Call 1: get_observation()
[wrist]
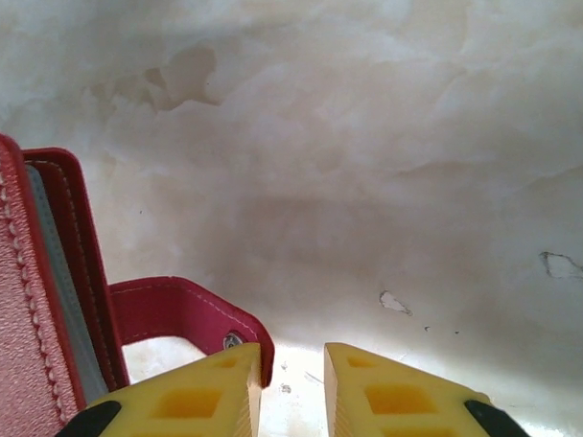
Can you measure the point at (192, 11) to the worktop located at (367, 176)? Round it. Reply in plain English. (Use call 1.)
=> Roughly 11 centimeters.
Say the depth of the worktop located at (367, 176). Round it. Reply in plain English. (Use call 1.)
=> Depth: 13 centimeters.
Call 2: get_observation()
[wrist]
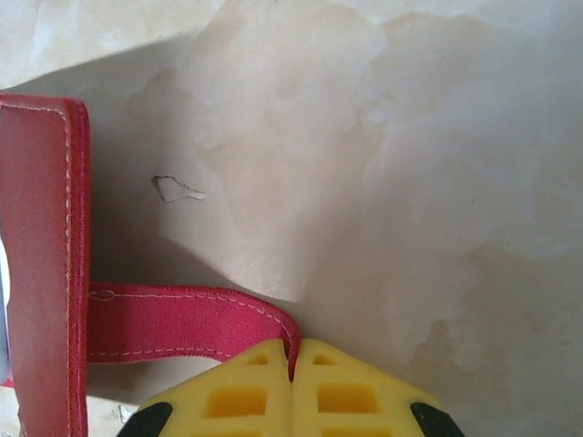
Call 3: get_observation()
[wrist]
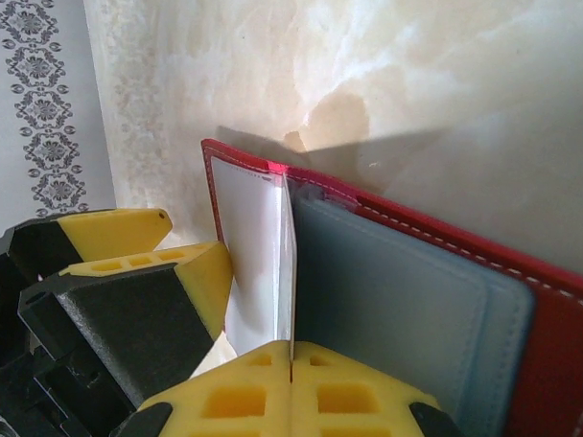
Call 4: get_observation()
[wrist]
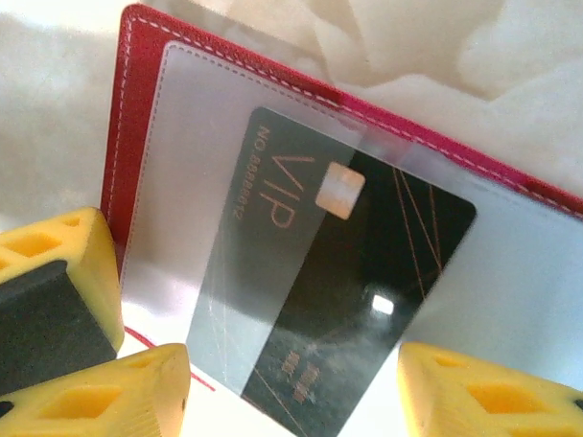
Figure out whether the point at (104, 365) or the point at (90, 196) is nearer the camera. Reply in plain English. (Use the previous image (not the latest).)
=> The point at (104, 365) sits closer.
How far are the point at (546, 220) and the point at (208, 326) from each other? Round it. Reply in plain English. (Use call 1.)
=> That's roughly 11 centimeters.
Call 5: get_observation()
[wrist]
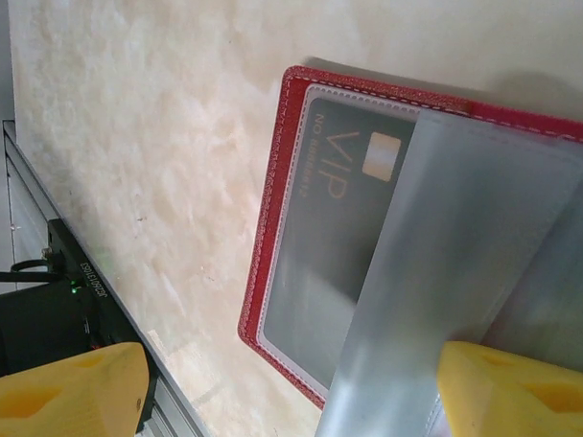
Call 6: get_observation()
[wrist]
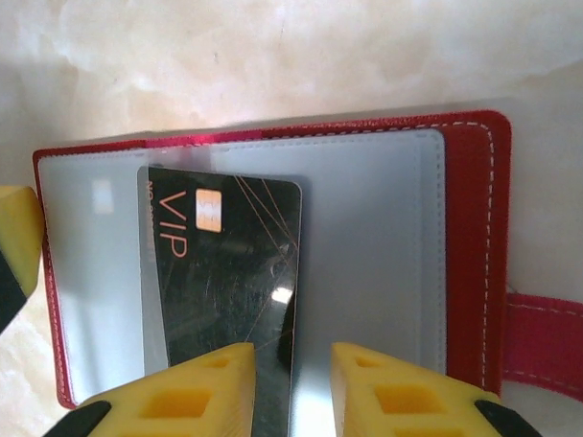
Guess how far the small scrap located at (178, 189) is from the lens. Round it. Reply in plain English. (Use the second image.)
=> The small scrap located at (178, 189) sits about 10 centimeters away.
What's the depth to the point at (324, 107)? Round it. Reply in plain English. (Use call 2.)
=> Around 8 centimeters.
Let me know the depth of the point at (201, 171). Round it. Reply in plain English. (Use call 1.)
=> Estimated at 16 centimeters.
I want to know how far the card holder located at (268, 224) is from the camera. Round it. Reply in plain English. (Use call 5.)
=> The camera is 13 centimeters from the card holder located at (268, 224).
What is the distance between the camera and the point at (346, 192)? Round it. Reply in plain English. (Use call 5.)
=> Close to 11 centimeters.
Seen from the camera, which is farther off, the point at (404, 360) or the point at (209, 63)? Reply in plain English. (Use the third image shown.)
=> The point at (209, 63) is deeper.
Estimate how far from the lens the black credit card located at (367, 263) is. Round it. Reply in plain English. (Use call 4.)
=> Its depth is about 9 centimeters.
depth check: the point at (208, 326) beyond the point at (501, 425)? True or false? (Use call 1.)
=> true
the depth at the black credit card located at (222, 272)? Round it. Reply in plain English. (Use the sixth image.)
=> Its depth is about 11 centimeters.
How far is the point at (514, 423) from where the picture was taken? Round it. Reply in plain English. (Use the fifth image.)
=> The depth is 6 centimeters.
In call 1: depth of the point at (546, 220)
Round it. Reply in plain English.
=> 11 centimeters.
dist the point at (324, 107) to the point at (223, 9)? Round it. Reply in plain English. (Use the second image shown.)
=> Best guess: 3 centimeters.
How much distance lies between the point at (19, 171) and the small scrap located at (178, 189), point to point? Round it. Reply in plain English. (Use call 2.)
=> 4 centimeters or so.
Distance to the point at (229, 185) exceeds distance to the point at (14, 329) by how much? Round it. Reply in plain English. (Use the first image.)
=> 8 centimeters.
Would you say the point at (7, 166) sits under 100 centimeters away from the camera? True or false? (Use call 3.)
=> true
